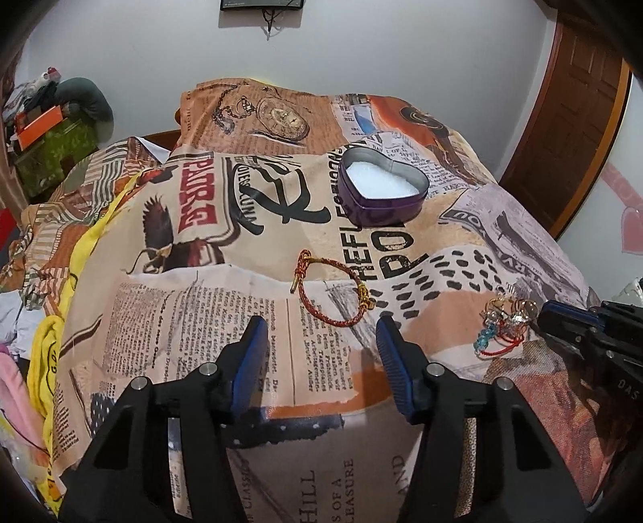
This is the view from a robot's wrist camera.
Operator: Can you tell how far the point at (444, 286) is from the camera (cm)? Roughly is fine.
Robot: 15
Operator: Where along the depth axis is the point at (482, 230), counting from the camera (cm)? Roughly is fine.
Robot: 20
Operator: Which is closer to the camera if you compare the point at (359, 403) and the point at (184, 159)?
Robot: point at (359, 403)
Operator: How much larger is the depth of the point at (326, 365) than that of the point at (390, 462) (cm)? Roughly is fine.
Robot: 6
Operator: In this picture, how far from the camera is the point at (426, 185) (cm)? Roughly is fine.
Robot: 24
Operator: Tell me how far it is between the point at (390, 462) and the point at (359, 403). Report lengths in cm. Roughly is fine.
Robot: 4
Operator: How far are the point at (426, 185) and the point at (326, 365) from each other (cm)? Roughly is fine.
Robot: 21
